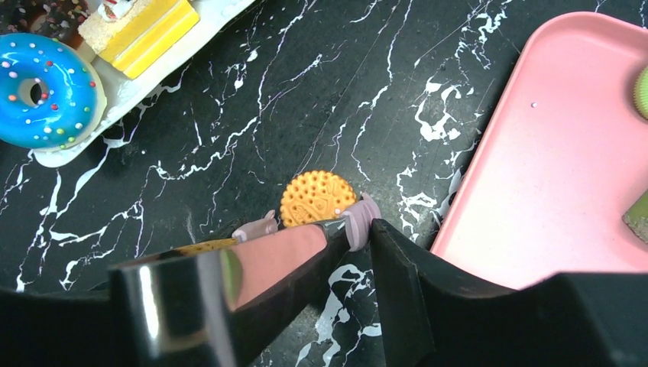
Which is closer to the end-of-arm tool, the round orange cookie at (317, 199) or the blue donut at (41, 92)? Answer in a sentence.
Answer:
Go with the round orange cookie.
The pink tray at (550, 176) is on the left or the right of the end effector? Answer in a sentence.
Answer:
The answer is right.
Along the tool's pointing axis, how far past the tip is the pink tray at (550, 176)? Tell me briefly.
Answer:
49 millimetres more.
